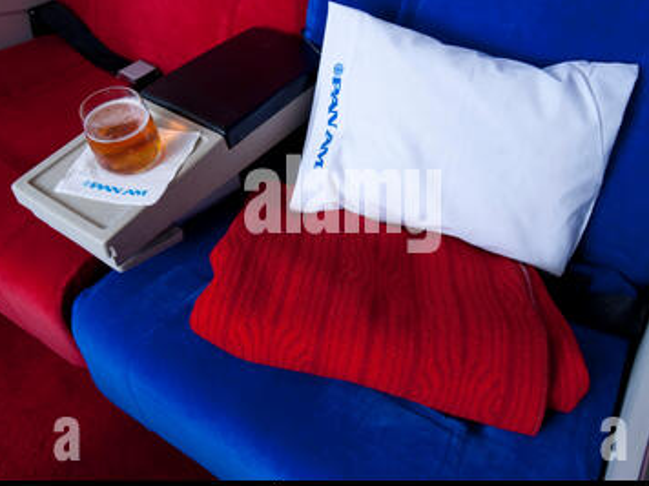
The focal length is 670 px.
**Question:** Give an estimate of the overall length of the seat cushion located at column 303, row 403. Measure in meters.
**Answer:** 0.540

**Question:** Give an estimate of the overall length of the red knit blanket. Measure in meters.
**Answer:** 0.380

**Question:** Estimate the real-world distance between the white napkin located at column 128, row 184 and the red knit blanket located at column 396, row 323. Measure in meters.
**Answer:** 0.314

